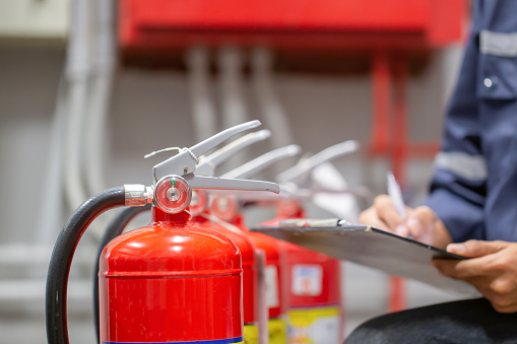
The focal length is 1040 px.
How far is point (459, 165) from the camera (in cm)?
157.9
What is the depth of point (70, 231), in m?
1.06
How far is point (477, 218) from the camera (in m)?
1.54
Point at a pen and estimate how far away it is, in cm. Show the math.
Pixel: (395, 194)
Opposite edges: (388, 172), (404, 219)
Size in the image = √((404 - 388)² + (219 - 172)²) = 50 px
True size ≈ 6.5 cm
Depth = focal length × true size / size in the image = 1040 × 6.5 / 50 = 135.2 cm
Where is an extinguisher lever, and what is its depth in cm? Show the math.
Pixel: (196, 151)
Opposite edges: (154, 177), (259, 121)
Size in the image = √((259 - 154)² + (177 - 121)²) = 119 px
True size ≈ 12.3 cm
Depth = focal length × true size / size in the image = 1040 × 12.3 / 119 = 107.5 cm
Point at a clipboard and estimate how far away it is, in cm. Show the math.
Pixel: (371, 250)
Opposite edges: (253, 227), (480, 294)
Size in the image = √((480 - 253)² + (294 - 227)²) = 237 px
True size ≈ 28.4 cm
Depth = focal length × true size / size in the image = 1040 × 28.4 / 237 = 124.6 cm
